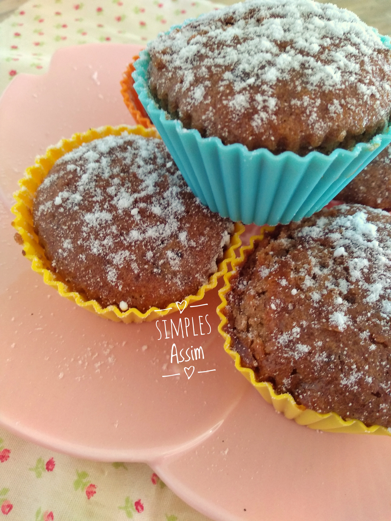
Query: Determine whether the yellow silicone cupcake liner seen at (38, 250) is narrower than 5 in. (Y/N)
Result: Y
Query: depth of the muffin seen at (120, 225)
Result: ~5.5 in
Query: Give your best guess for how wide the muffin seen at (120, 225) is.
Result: ~2.5 in
